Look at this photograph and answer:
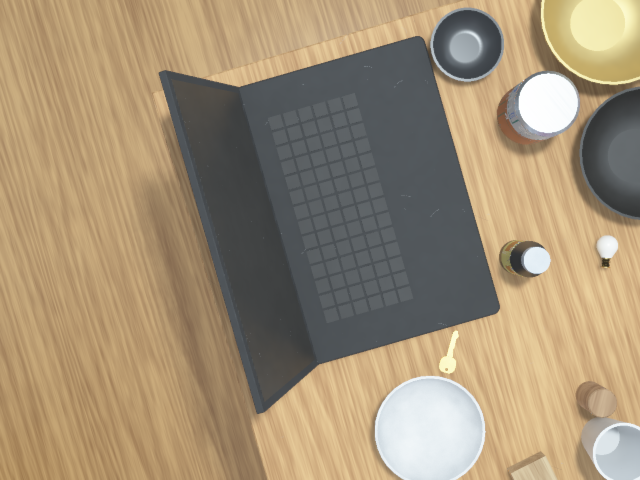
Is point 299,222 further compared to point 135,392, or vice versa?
point 135,392

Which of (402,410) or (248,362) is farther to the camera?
(402,410)

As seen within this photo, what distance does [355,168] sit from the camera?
1112mm

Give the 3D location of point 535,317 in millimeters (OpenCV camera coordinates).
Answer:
(269, 97, 1128)

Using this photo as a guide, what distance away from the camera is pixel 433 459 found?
1.122m

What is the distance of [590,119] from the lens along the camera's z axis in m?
1.080

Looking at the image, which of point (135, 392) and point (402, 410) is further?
point (135, 392)

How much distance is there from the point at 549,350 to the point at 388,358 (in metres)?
0.201

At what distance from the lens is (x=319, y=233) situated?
111.4cm

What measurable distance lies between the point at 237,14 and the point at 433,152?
98.8cm

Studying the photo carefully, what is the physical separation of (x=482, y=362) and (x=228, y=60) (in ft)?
3.535

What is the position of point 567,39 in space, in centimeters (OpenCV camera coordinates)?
(30.6, -24.8, 111.7)

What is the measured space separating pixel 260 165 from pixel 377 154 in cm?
14.5

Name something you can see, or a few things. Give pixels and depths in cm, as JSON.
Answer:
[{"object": "cylinder", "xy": [596, 399], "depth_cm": 107.6}, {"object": "bottle", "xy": [524, 258], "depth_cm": 101.8}]

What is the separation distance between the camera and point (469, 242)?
111.5cm

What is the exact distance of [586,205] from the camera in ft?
3.695

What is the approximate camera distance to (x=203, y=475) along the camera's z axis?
6.503 ft

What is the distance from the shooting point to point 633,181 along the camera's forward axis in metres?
1.122
